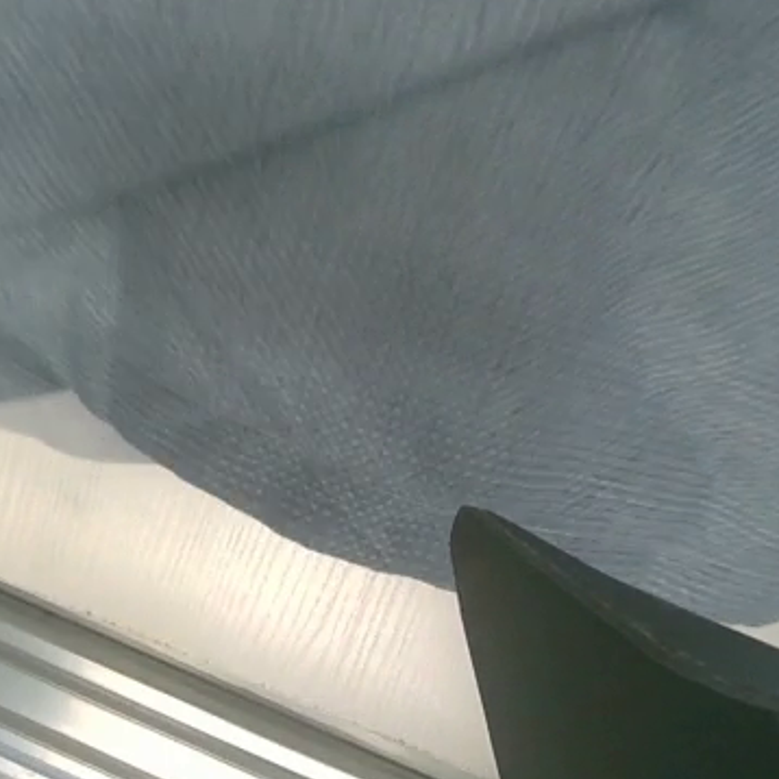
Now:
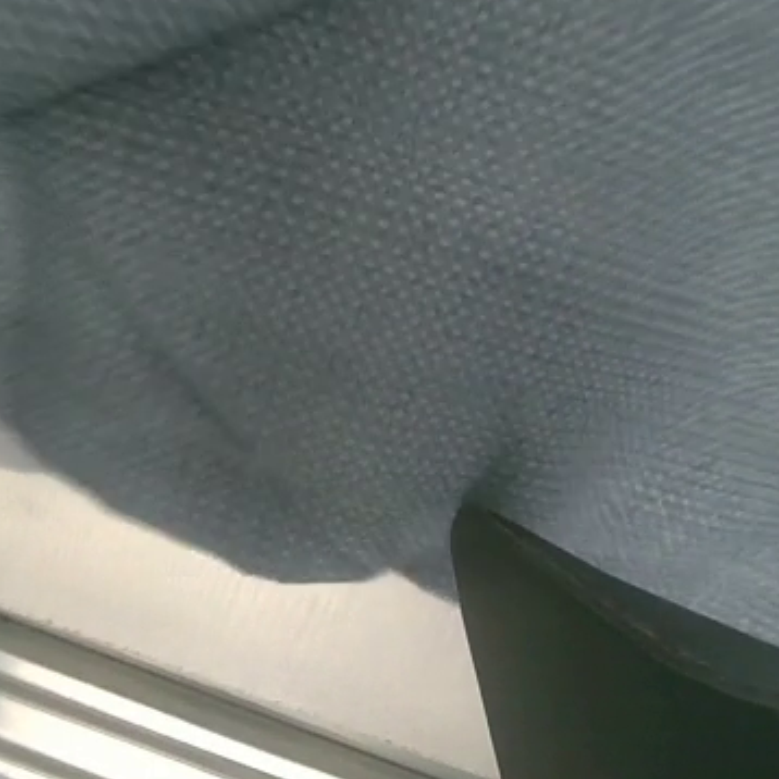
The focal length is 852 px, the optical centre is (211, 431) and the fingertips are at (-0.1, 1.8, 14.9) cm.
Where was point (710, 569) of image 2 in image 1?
[653, 547]
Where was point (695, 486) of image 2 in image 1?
[631, 473]
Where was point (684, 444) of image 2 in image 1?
[619, 441]
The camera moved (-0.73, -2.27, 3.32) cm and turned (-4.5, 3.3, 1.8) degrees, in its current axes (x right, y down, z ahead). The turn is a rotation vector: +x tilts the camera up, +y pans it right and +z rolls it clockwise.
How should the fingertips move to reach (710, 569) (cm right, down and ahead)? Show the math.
Same point in image 1: (653, 547)
Lens distortion: small
Without the rotation = (653, 547) rotated by (4.5, -3.3, -1.8) degrees = (592, 465)
Parallax in x = 592 − 710 = -118 px
Pixels from centre = 592 − 211 = 381 px
Depth = (focal length × move right − pixels from centre × move ahead) / parallax = (852 × (-0.73) − 381 × 3.32) / (-118) = (-621.96 − 1264.92) / (-118) = -1886.88 / (-118) = 16.0 cm
Right of the camera = (x − centre x) × depth / focal length = (710 − 211) × 16.0 / 852 = 9.4 cm
Down from the camera = (y − centre y) × depth / focal length = (569 − 431) × 16.0 / 852 = 2.6 cm
Offset = (right, down, depth) − fingertips = (9.4, 2.6, 16.0) − (-0.1, 1.8, 14.9) = (9.5, 0.8, 1.1) cm
Would closing now pinch that exact spot? no
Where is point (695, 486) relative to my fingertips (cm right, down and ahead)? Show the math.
Same point in image 1: (631, 473)
Lens distortion: small
Without the rotation = (631, 473) rotated by (4.5, -3.3, -1.8) degrees = (572, 394)
Parallax in x = 572 − 695 = -123 px
Pixels from centre = 572 − 211 = 361 px
Depth = (focal length × move right − pixels from centre × move ahead) / parallax = (852 × (-0.73) − 361 × 3.32) / (-123) = (-621.96 − 1198.52) / (-123) = -1820.48 / (-123) = 14.8 cm
Right of the camera = (x − centre x) × depth / focal length = (695 − 211) × 14.8 / 852 = 8.4 cm
Down from the camera = (y − centre y) × depth / focal length = (486 − 431) × 14.8 / 852 = 1.0 cm
Offset = (right, down, depth) − fingertips = (8.4, 1.0, 14.8) − (-0.1, 1.8, 14.9) = (8.5, -0.8, -0.1) cm
Would closing now pinch that exact spot? no
